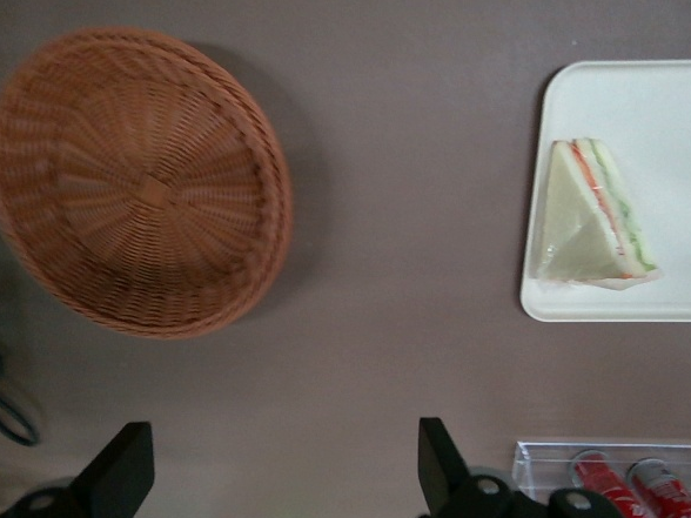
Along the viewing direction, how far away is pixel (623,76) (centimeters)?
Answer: 42.6 cm.
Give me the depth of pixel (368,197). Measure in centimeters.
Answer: 47.4 cm.
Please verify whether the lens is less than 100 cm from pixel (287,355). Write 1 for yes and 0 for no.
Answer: 1
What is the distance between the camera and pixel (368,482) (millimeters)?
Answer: 595 mm.
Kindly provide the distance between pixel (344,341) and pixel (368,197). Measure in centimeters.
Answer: 17.0 cm.
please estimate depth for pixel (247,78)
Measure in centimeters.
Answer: 44.1 cm.
